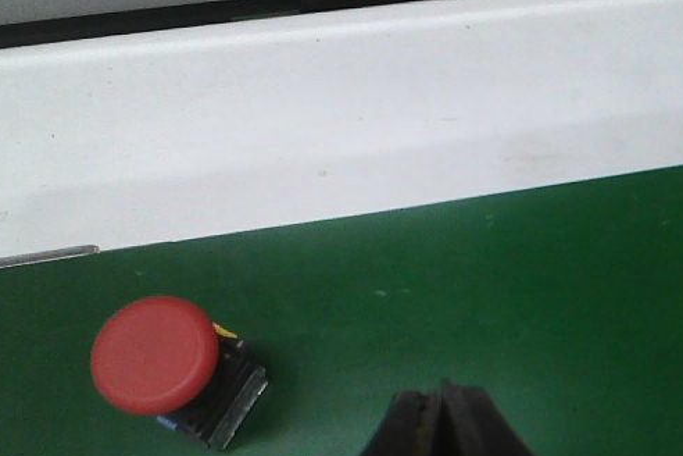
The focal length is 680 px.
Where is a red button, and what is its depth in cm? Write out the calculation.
Location: (154, 351)
Opposite edges: (114, 314), (195, 395)
Size in the image = √((195 − 114)² + (395 − 314)²) = 115 px
Real size ≈ 3.9 cm
Depth = focal length × real size / size in the image = 680 × 3.9 / 115 = 23.1 cm
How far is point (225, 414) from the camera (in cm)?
25.8
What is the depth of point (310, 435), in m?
0.275
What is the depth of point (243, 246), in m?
0.302
